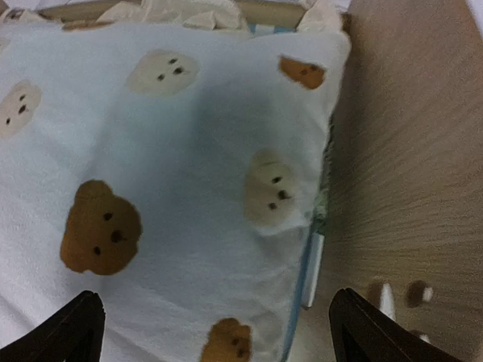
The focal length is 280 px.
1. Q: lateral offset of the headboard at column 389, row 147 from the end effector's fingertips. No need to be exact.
right: 10 centimeters
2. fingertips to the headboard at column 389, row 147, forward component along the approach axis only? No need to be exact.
7 centimeters
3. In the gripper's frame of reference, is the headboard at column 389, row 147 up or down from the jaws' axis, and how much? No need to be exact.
up: 4 centimeters
